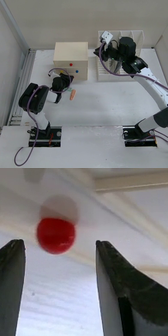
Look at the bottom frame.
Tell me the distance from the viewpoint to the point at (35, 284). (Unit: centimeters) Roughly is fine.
Close to 21 cm.
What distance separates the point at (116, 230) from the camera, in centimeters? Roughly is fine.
Approximately 15 cm.
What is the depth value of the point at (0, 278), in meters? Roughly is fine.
Depth: 0.10 m.
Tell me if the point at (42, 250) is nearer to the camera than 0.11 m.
no
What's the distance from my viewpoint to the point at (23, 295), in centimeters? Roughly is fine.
20 cm.
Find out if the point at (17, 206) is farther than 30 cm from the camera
no
